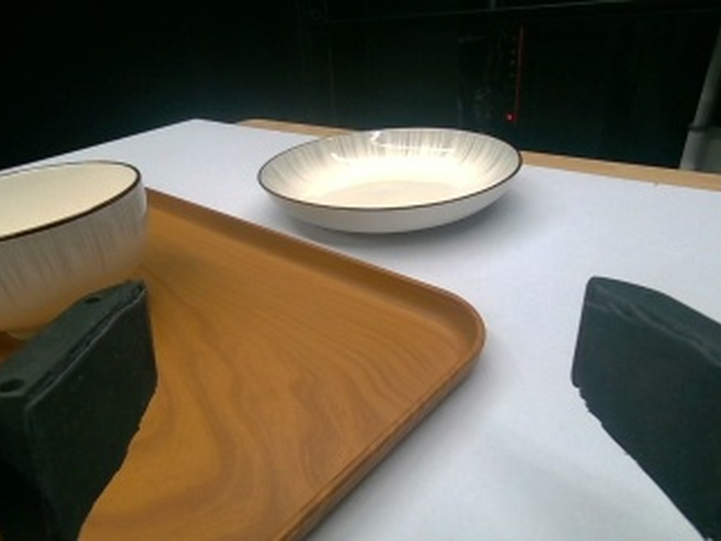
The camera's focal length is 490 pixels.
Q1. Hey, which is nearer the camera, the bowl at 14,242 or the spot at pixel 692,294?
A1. The bowl at 14,242 is the nearer one.

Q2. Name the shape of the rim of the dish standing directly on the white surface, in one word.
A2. Round

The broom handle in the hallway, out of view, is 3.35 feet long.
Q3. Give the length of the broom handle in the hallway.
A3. 3.35 feet

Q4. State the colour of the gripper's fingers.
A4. The gripper's fingers are black.

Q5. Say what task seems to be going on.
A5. Moving dishes onto or off a tray

